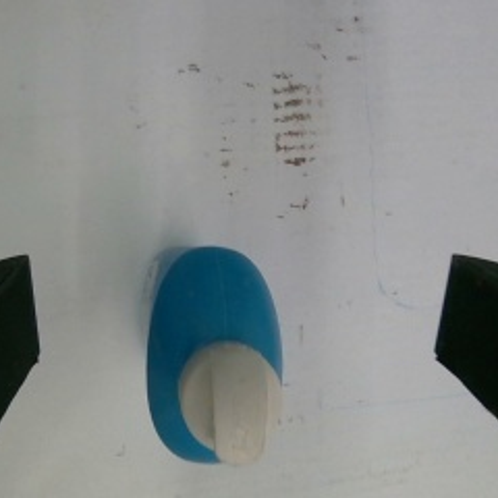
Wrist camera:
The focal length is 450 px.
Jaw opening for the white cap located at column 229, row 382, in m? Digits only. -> 0.033
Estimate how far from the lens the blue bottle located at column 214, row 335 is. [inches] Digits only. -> 6.1
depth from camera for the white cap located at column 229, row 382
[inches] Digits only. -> 5.5
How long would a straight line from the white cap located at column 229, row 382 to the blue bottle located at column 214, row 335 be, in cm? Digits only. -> 2.1
